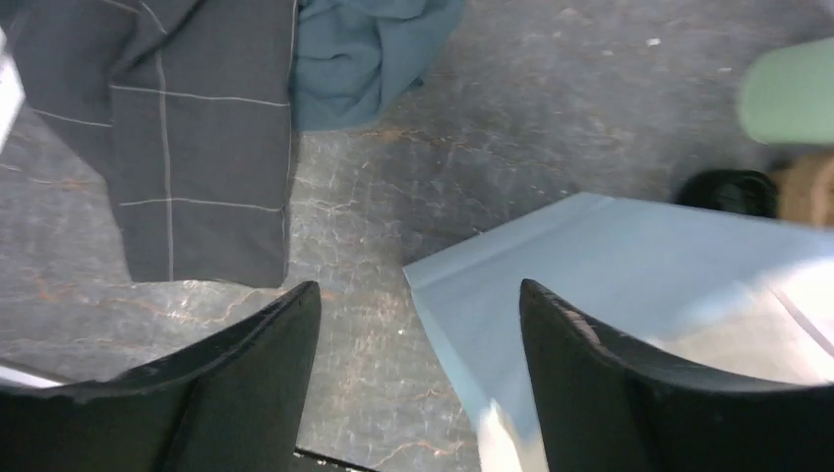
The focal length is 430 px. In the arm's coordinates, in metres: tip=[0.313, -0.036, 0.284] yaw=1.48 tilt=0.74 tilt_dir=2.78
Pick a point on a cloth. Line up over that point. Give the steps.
Cloth: at (154, 76)
Spot straight below the gripper: (353, 209)
Error right in the picture ≈ -0.144 m
Error up in the picture ≈ 0.108 m
Picture right, in the arm's axes = (cos(yaw), sin(yaw)) = (cos(1.48), sin(1.48)) = (0.091, 0.996)
Picture up, in the arm's axes = (-sin(yaw), cos(yaw)) = (-0.996, 0.091)
Move = error right × picture right + error up × picture up = -0.144 × (0.091, 0.996) + 0.108 × (-0.996, 0.091) = (-0.121, -0.134) m
Target = tip + move = (0.313, -0.036) + (-0.121, -0.134) = (0.192, -0.170) m
Distance to move = √((-0.121)² + (-0.134)²) = 0.181 m
Already lined up (within 0.02 m)? 0.181 ≥ 0.02, so no
